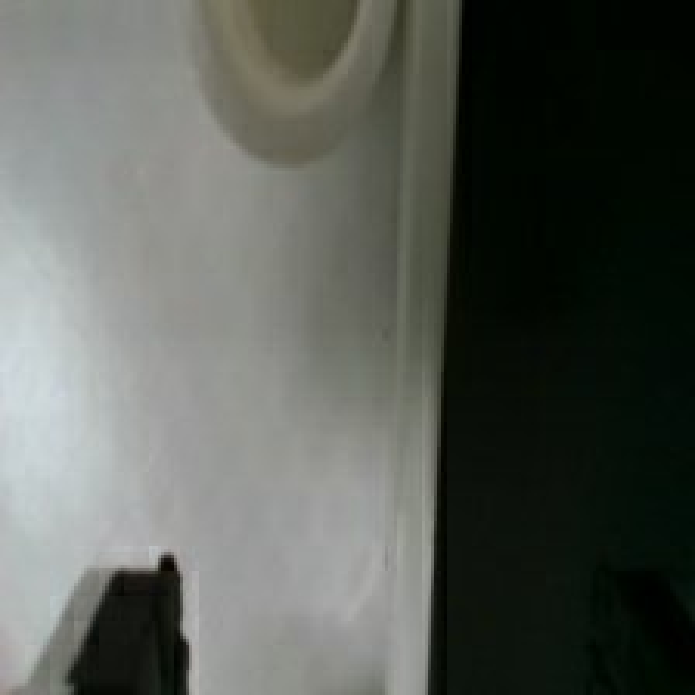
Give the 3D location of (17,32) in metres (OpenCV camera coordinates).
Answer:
(-0.081, -0.042, 0.118)

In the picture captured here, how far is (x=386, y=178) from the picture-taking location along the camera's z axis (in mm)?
124

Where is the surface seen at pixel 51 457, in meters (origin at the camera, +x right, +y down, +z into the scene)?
(-0.084, 0.018, 0.138)

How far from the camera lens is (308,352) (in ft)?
0.430

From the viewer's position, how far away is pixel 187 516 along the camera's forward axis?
141mm

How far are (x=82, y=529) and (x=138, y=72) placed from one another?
0.075 metres

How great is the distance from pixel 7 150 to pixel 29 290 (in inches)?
0.81

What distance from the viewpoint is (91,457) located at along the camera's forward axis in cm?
13.8

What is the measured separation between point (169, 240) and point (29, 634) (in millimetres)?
85

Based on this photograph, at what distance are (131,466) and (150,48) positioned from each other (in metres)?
0.064

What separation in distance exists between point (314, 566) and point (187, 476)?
3.9cm

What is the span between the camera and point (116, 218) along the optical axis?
12.6 centimetres

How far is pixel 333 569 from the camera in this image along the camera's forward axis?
0.142 m

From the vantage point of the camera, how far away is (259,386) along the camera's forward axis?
133 millimetres

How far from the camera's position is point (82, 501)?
14.0 cm

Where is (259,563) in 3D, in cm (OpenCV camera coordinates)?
(-2.7, 3.6, 14.3)

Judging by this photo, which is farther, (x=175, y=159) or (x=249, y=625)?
(x=249, y=625)

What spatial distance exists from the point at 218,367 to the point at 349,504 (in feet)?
0.138

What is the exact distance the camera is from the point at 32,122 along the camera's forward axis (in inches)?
4.80
